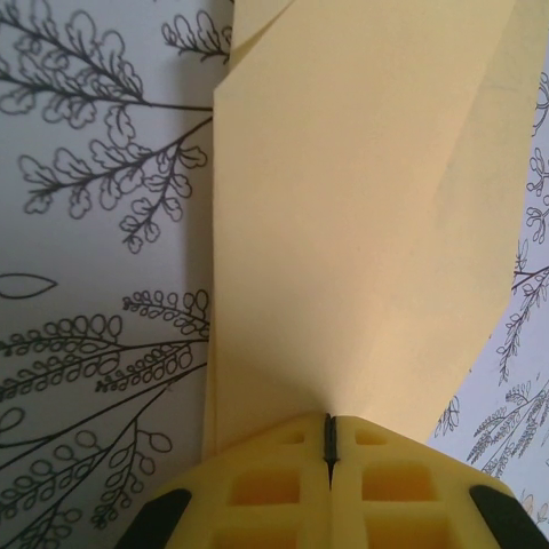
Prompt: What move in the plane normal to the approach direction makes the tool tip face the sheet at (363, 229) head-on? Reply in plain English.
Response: 0.3 inches to the right and 1.6 inches up, then it's aligned.

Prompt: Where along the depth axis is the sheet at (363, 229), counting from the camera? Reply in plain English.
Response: The camera is 3.5 inches from the sheet at (363, 229).

